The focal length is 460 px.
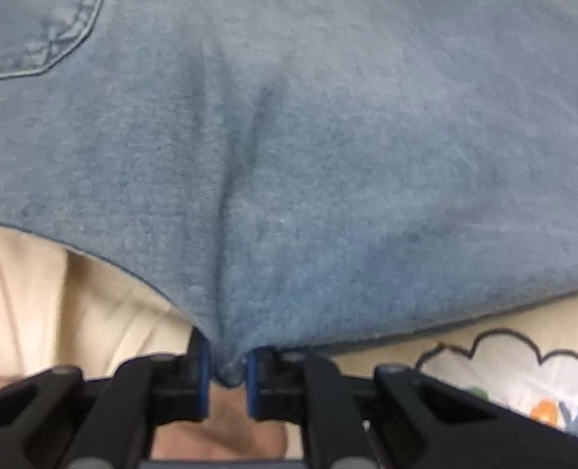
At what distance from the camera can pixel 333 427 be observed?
3.03 inches

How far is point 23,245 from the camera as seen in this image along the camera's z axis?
0.168 m

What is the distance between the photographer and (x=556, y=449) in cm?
6.3

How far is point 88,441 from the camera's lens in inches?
2.60

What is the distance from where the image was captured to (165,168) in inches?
5.78

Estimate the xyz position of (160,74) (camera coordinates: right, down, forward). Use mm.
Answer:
(-46, -59, 154)

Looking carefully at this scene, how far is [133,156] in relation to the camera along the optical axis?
14.5 cm

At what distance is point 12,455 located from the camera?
0.056 metres

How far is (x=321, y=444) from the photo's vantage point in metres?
0.071

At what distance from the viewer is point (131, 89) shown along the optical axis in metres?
0.150
